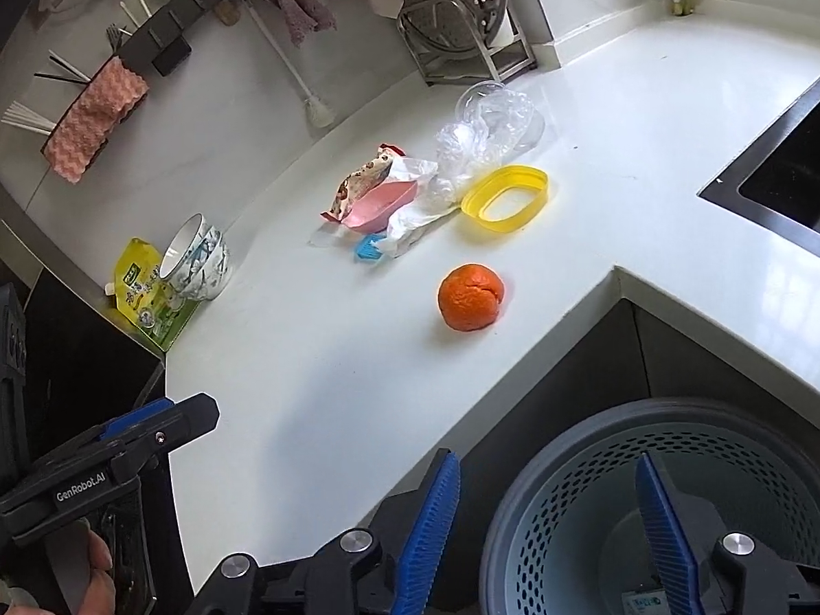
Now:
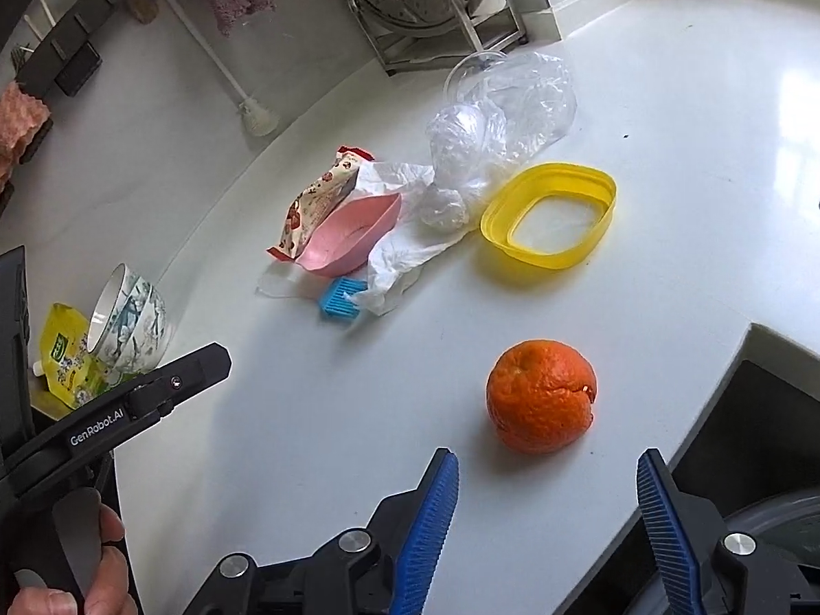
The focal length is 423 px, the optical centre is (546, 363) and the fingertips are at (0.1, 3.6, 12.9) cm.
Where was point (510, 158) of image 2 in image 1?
[484, 161]
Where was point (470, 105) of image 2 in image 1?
[466, 123]
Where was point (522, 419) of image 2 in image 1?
[452, 302]
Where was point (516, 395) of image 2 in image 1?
[450, 288]
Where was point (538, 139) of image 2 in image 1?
[503, 149]
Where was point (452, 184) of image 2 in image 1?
[447, 176]
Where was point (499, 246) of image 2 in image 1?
[471, 216]
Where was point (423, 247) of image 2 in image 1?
[425, 215]
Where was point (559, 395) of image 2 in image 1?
[473, 289]
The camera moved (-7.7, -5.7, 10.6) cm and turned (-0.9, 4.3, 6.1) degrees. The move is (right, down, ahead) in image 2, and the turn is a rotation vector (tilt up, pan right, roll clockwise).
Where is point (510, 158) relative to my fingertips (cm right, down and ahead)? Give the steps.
Match in image 1: (484, 161)
Lens distortion: too large to triangulate
Estimated depth ≈ 22.3 cm
Right of the camera ≈ -2.1 cm
Down from the camera ≈ -11.9 cm
Offset = (right, down, depth) - fingertips = (-2.1, -11.9, 22.3) - (0.1, 3.6, 12.9) = (-2.2, -15.5, 9.4) cm
If I closed now, would that point be between the fingertips? no
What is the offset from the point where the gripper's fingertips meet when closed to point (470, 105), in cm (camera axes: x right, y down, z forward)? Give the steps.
Match in image 1: (466, 123)
Lens distortion: too large to triangulate
Estimated depth ≈ 22.8 cm
Right of the camera ≈ -4.9 cm
Down from the camera ≈ -16.3 cm
Offset = (right, down, depth) - fingertips = (-4.9, -16.3, 22.8) - (0.1, 3.6, 12.9) = (-5.0, -19.9, 9.9) cm
If I closed now, would that point be between the fingertips? no
